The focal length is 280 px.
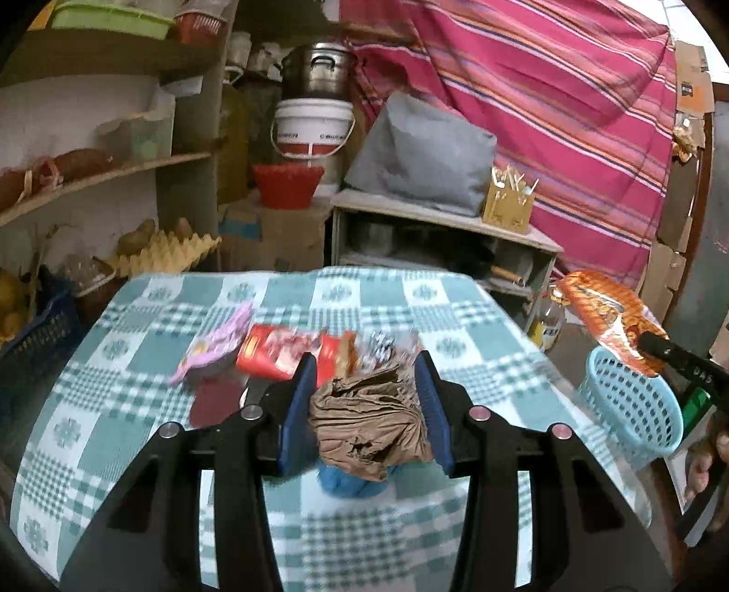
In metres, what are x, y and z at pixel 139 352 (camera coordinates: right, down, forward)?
(-0.304, 0.078, 0.291)

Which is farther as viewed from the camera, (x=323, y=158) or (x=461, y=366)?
(x=323, y=158)

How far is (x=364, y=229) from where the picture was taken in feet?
3.164

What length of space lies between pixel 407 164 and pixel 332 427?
35.64 inches

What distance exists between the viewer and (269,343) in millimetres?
260

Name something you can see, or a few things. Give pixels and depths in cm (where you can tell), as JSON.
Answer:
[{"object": "checked tablecloth", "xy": [134, 365], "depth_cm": 27.0}, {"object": "packet", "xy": [610, 319]}, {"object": "red wrapper", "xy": [273, 356], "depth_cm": 25.0}, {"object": "pink wrapper", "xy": [213, 347], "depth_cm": 25.4}, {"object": "silver wrapper", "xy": [388, 347], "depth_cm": 33.0}, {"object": "crumpled brown paper bag", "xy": [365, 416]}]

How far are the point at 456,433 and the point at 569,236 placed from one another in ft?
4.614

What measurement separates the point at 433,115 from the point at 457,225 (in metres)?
0.386

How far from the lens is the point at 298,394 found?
90mm

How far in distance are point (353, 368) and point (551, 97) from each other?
1357mm

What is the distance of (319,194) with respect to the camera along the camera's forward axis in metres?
0.987

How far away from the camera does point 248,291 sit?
1.482ft

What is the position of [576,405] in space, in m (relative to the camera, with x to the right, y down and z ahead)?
(0.283, 0.149, 0.283)

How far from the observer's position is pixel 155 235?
73.8 cm

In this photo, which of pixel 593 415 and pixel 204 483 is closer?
pixel 204 483

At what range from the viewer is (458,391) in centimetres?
8.9

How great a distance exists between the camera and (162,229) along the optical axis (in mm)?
791

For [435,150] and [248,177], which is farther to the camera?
[248,177]
